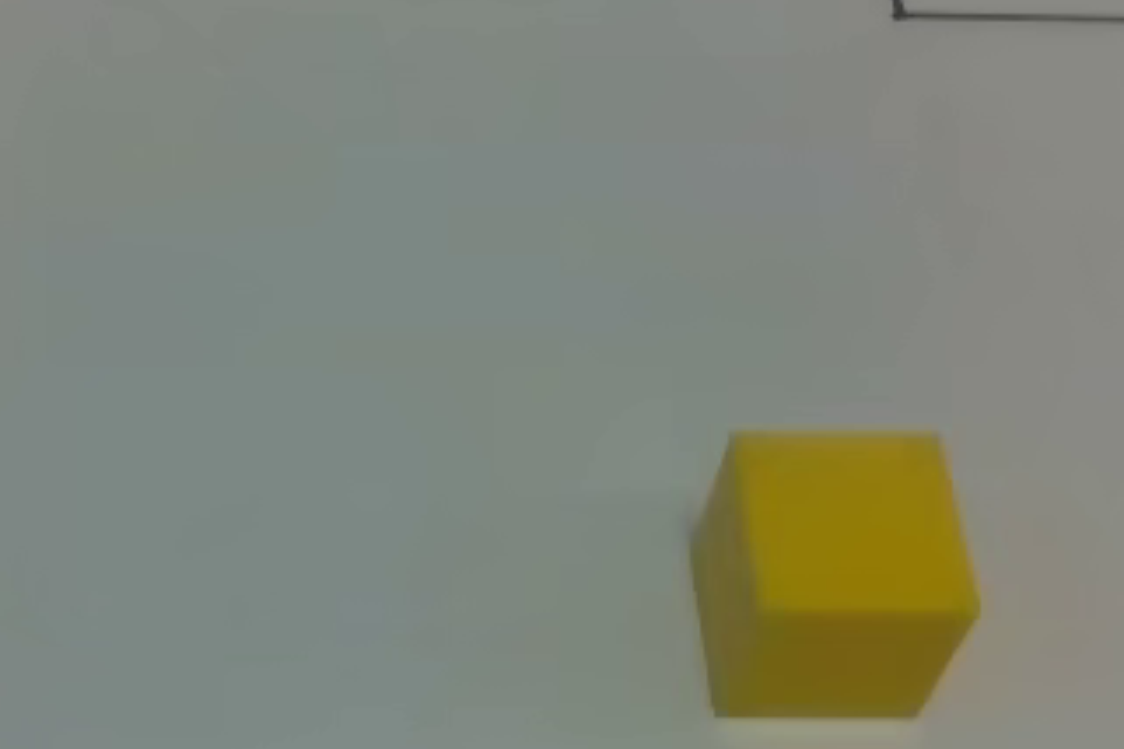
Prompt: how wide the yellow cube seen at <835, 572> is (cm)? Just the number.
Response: 5.2

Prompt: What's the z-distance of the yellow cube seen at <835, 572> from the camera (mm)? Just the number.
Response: 368

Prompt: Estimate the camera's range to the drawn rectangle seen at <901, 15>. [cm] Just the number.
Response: 51.3

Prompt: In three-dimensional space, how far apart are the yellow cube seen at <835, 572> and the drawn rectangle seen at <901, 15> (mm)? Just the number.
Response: 202

